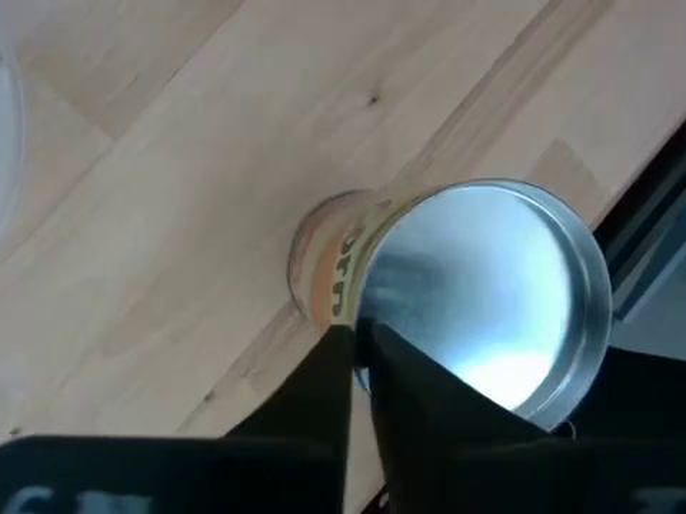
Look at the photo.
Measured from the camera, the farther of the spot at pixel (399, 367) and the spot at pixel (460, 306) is the spot at pixel (460, 306).
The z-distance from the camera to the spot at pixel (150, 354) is 18.9 cm.
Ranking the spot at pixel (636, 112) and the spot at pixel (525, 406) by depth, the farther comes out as the spot at pixel (636, 112).
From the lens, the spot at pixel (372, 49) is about 19.9 cm away.
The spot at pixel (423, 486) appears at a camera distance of 6.6 cm.
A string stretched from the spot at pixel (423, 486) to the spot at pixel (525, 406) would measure 7.9 cm.
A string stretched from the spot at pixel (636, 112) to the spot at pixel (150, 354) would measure 25.9 cm.
